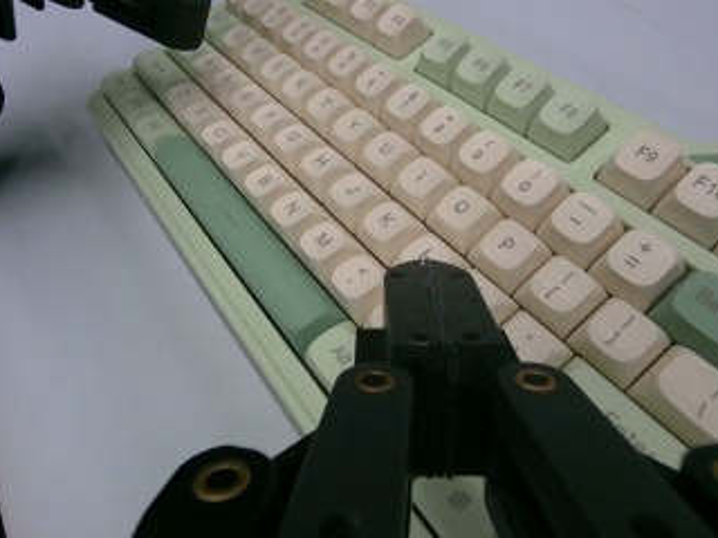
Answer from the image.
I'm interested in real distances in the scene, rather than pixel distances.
pixel (x=167, y=158) / pixel (x=656, y=54) distance: 8.4 inches
Euclidean distance pixel (x=297, y=413) to pixel (x=189, y=254): 3.0 inches
pixel (x=344, y=400) distance from lens: 2.5 inches
pixel (x=344, y=400) / pixel (x=353, y=86) distance: 6.1 inches
distance camera to pixel (x=25, y=514): 6.4 inches
